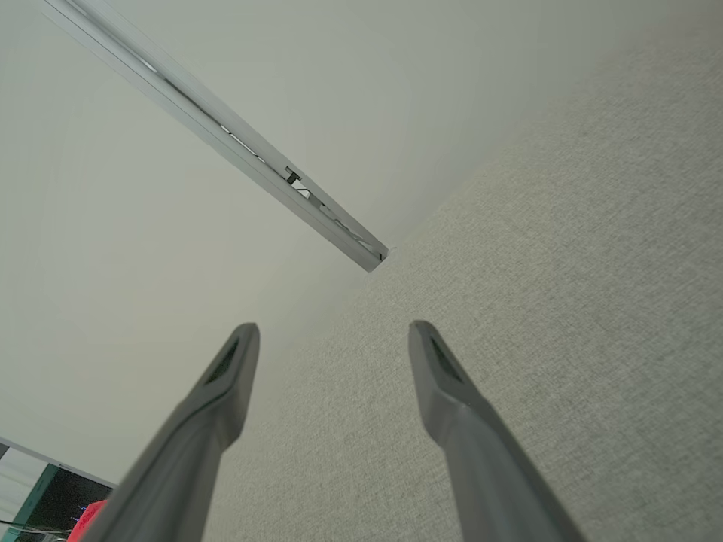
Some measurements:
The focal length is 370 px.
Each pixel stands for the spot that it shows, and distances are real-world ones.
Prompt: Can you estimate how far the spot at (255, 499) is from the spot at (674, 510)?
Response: 12 inches

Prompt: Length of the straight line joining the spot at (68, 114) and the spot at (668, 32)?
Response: 32 inches

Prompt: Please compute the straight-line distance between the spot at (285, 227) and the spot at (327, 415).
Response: 19 inches

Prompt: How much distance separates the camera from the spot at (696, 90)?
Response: 10 inches

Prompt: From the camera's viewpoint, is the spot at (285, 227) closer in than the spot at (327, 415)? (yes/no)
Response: no

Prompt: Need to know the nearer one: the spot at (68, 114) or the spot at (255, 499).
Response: the spot at (255, 499)

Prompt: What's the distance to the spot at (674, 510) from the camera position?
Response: 5 inches

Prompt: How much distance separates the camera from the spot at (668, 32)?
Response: 13 inches

